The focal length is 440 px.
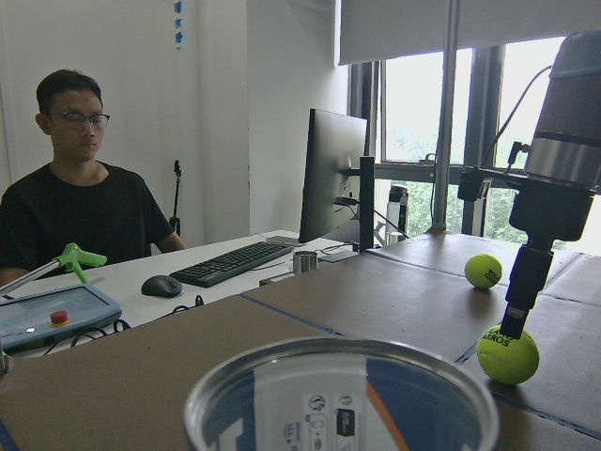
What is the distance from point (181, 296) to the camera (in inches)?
42.09

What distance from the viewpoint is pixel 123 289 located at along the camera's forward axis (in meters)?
1.108

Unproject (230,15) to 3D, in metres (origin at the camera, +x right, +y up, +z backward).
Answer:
(-0.370, 1.115, -2.290)

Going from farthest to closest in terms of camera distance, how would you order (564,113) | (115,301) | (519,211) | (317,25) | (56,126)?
(317,25) > (56,126) > (115,301) > (519,211) > (564,113)

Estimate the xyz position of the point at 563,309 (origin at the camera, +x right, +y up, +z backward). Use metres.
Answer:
(0.449, -0.140, -0.745)

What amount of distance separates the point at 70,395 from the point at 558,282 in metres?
0.879

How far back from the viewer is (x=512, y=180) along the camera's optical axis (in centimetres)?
44.4

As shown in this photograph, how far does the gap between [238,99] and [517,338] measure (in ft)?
6.971

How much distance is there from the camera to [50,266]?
1.015m

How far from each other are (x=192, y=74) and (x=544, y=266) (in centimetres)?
237.9

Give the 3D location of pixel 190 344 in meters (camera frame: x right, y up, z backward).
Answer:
(-0.154, -0.162, -0.609)

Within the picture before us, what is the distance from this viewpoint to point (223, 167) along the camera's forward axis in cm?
250.9

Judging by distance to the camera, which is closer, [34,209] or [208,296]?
[208,296]

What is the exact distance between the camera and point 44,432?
0.422m

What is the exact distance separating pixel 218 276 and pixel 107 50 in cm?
186.2

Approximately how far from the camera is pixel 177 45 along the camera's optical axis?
243.7 cm

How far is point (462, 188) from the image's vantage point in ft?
1.533

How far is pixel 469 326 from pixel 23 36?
2.409m

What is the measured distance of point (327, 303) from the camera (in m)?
0.760

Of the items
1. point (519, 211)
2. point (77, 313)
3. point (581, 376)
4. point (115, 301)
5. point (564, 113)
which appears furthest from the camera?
point (115, 301)

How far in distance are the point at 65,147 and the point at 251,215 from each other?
1.224 m

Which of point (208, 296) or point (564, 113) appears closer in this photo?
point (564, 113)

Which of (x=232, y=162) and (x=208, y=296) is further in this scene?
(x=232, y=162)
